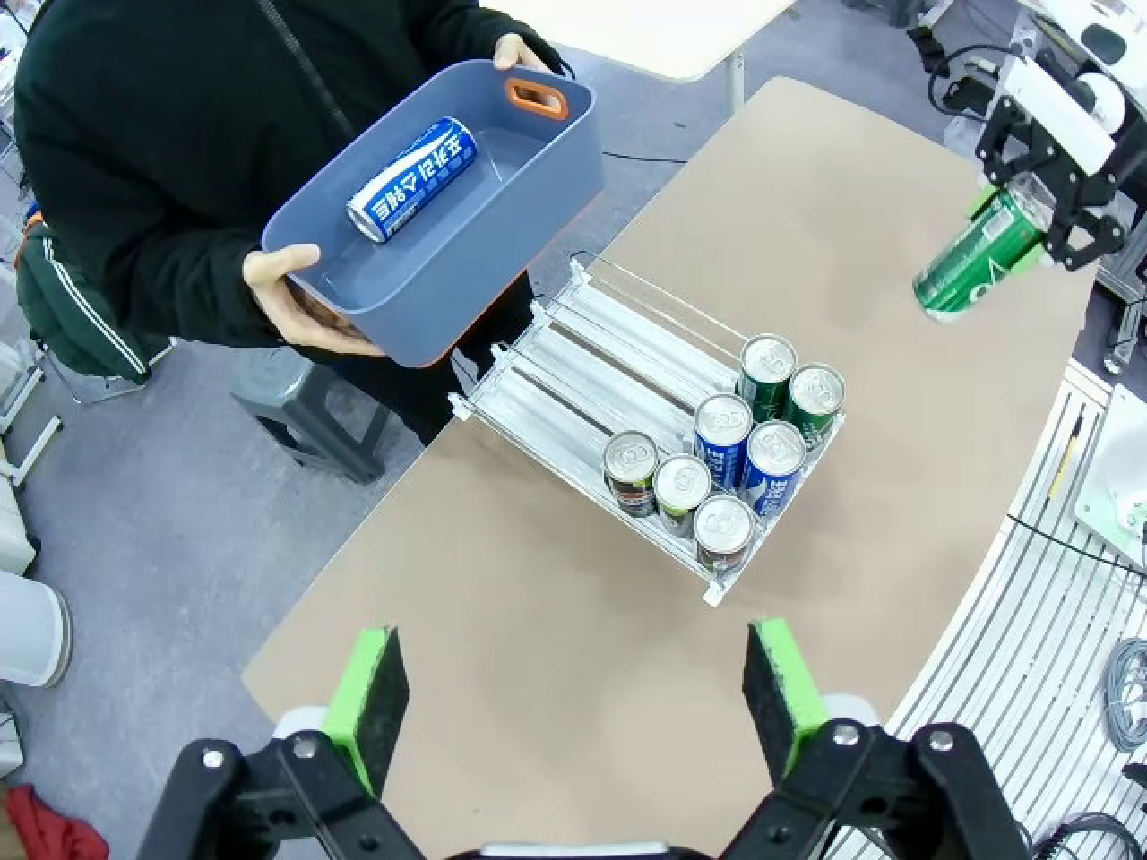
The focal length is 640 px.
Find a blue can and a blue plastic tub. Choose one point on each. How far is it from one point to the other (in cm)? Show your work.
Blue can: pixel (723, 421), depth ≈ 55.4 cm
Blue plastic tub: pixel (413, 291), depth ≈ 47.2 cm
Offset in the image plane ≈ 27.1 cm
Depth offset = 55.4 - 47.2 = 8.2 cm
Total distance = sqrt(offset in the image plane^2 + depth offset^2) = sqrt(27.1^2 + 8.2^2) = 28.3 cm
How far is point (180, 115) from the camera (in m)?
0.48
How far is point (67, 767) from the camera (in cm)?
150.8
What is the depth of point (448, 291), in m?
0.51
